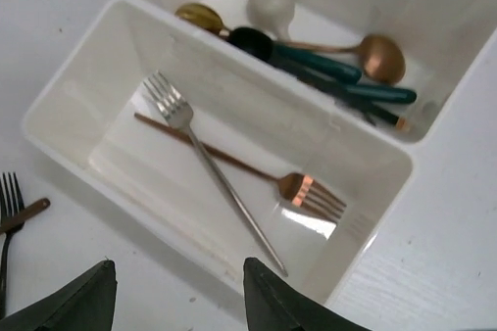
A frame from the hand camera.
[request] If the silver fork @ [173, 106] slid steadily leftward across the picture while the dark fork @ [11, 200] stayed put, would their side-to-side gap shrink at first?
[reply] Yes
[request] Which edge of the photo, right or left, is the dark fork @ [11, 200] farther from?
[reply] Right
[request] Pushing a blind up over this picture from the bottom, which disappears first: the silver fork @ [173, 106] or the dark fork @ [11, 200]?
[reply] The dark fork
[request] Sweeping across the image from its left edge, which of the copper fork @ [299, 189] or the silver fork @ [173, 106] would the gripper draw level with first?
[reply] The silver fork
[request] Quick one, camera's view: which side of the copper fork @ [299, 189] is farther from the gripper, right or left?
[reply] Right
